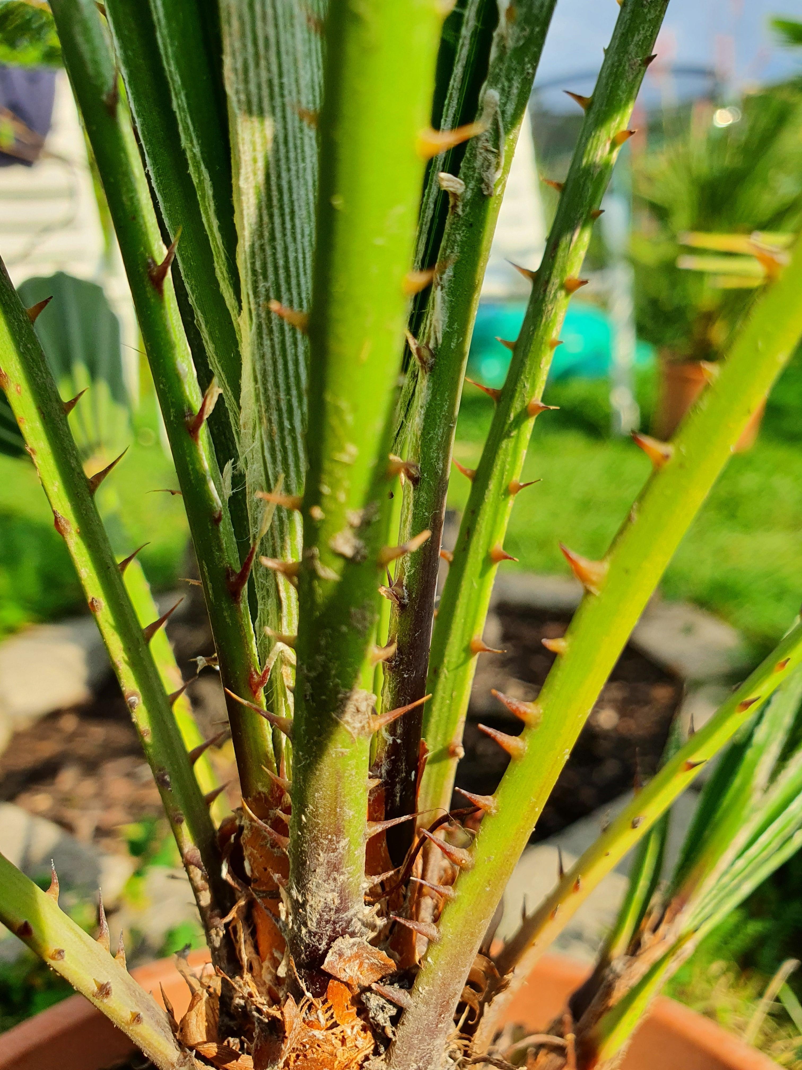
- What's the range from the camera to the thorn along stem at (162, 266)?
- 23.0 cm
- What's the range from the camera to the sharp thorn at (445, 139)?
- 19.2 cm
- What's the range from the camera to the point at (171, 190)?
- 24.2 cm
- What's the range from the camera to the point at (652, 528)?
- 22.1 cm
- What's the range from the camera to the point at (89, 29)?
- 22.0 cm
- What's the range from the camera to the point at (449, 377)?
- 25.1 cm
